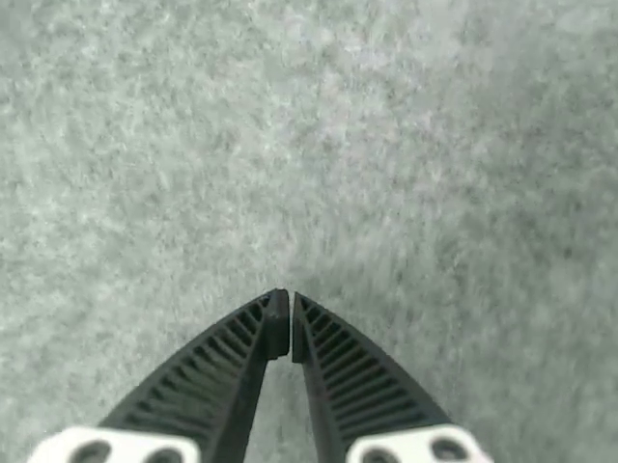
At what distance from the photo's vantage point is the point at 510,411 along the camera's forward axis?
13.3 centimetres

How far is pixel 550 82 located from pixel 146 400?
0.519ft

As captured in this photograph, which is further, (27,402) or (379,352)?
(27,402)

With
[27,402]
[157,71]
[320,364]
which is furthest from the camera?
[157,71]

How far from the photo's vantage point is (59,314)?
0.14 metres

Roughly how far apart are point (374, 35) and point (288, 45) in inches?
1.21

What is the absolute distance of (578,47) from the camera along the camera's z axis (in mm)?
154

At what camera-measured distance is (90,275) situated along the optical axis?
5.53 inches

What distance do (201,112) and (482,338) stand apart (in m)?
0.12

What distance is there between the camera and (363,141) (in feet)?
0.49

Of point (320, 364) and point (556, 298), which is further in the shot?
point (556, 298)

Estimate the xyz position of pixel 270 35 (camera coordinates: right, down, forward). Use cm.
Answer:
(-1.7, -7.0, 15.5)

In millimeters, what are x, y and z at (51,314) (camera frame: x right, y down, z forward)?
(-84, 26, 138)

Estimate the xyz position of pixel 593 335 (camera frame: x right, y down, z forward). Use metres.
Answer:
(0.088, 0.033, 0.139)

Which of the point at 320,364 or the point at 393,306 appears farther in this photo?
the point at 393,306

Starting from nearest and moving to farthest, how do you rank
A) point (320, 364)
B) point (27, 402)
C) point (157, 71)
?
point (320, 364) < point (27, 402) < point (157, 71)

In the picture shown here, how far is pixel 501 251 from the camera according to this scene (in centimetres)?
14.4

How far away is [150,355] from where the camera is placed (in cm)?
13.5

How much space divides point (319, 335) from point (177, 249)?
60 mm

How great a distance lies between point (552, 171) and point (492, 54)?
4.6 centimetres

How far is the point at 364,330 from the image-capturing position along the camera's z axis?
138 millimetres

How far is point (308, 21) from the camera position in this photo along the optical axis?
0.511ft

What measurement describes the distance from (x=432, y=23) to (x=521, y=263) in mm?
89
